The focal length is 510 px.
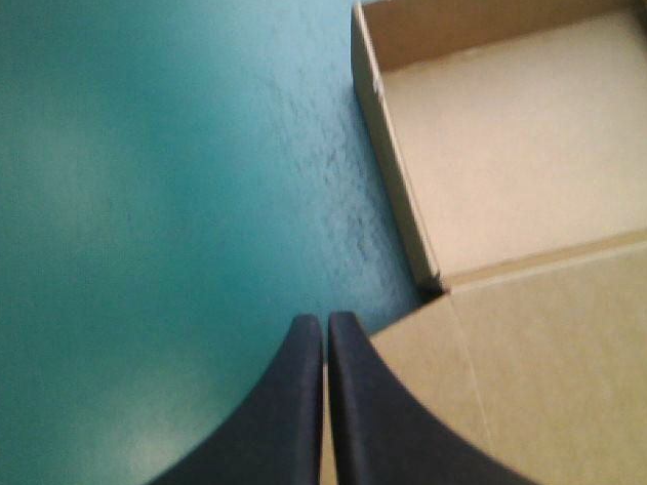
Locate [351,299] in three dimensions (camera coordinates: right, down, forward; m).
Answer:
(0.020, 0.043, 0.378)

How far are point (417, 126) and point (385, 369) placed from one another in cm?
33.1

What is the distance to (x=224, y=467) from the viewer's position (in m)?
0.064

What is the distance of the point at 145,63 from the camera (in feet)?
1.396

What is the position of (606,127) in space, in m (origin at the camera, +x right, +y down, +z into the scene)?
(0.212, -0.087, 0.382)

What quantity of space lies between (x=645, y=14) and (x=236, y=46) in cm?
32.5

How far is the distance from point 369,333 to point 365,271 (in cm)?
4.6

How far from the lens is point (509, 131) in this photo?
38.8 centimetres

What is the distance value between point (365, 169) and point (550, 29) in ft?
0.598

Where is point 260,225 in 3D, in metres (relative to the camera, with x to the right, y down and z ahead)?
(-0.049, -0.014, 0.393)

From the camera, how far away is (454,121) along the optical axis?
1.292 feet

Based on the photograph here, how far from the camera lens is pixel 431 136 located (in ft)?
1.290

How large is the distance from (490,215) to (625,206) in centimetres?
9.5

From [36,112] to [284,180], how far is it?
8.76 inches

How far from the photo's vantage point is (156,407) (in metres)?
0.377

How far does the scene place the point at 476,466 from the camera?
63 mm

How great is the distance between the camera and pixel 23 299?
0.399 m

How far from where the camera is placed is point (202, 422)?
0.372 metres
